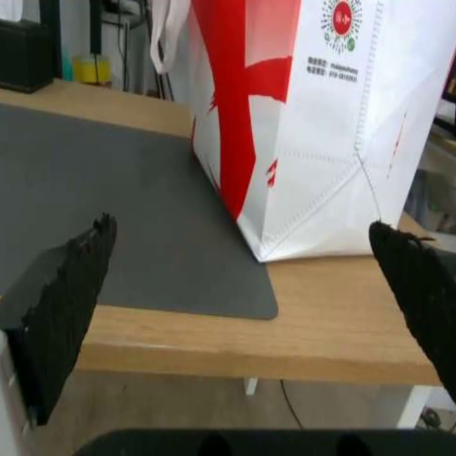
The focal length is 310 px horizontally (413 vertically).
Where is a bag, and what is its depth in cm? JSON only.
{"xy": [316, 94], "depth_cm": 30.9}
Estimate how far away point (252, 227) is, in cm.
36.6
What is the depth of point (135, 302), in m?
0.310
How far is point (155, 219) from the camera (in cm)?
41.4
